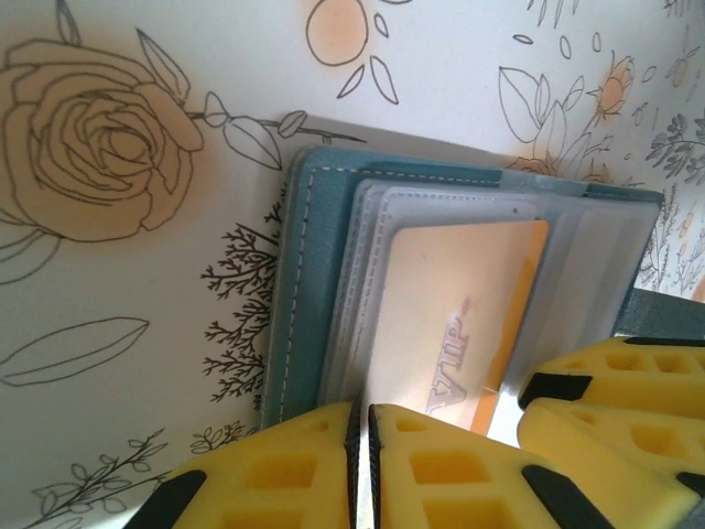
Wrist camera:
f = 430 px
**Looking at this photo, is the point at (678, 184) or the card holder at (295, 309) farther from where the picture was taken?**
The point at (678, 184).

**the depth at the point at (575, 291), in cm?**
13 cm.

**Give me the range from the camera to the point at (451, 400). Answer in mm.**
113 mm.

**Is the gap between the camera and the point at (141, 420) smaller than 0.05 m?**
No.

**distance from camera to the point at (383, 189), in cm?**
8 cm.

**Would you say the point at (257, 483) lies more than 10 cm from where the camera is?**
No.

